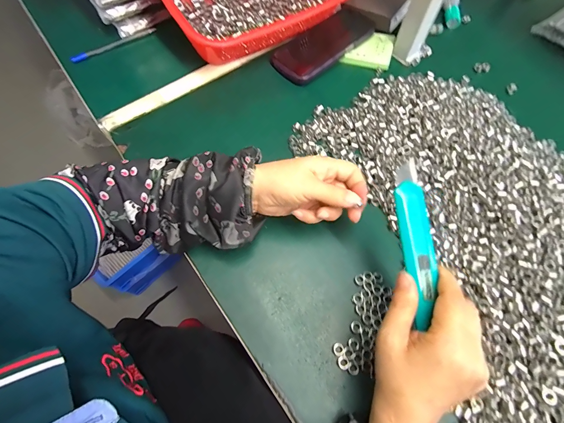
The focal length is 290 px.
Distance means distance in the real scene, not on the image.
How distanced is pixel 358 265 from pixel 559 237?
216 millimetres

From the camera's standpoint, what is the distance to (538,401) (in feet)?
0.868

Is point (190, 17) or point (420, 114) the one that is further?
point (190, 17)

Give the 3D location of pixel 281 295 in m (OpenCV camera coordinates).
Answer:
(0.000, 0.091, 0.317)

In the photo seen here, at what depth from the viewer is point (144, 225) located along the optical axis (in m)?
0.288

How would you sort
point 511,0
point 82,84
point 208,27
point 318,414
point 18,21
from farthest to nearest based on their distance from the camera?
point 18,21
point 511,0
point 82,84
point 208,27
point 318,414

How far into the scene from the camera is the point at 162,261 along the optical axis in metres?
1.007

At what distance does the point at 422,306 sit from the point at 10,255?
312 millimetres

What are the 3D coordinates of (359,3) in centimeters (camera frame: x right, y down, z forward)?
(12.7, -33.9, 47.8)

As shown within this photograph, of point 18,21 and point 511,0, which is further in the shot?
point 18,21

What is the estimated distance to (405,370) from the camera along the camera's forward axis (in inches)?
8.24

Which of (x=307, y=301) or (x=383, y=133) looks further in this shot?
(x=383, y=133)

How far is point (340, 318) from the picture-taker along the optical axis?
1.024ft

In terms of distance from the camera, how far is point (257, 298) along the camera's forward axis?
0.315 meters

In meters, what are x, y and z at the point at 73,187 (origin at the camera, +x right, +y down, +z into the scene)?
(-0.195, -0.022, 0.273)

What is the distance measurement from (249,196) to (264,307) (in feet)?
0.392

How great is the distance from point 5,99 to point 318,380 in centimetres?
203.4

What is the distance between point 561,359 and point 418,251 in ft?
0.615

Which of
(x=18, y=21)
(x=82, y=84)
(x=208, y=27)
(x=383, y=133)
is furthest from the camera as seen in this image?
(x=18, y=21)

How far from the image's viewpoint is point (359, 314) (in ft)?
1.011

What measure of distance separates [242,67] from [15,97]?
169.3cm

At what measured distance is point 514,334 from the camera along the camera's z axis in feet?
0.950

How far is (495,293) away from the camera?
12.08 inches
